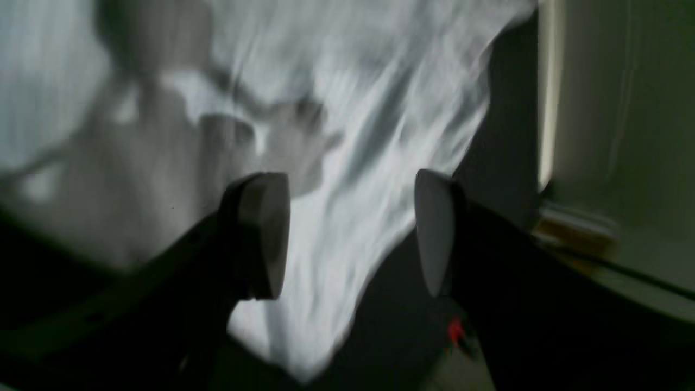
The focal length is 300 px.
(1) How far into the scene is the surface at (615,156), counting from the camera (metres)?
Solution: ~0.549 metres
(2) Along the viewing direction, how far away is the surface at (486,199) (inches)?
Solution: ~20.0 inches
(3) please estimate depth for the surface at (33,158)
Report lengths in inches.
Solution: ~4.6 inches
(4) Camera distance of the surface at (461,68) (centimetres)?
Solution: ~31.5 centimetres
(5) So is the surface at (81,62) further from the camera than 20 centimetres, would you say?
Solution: no
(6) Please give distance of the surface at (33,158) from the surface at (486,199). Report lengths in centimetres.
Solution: ~53.4 centimetres
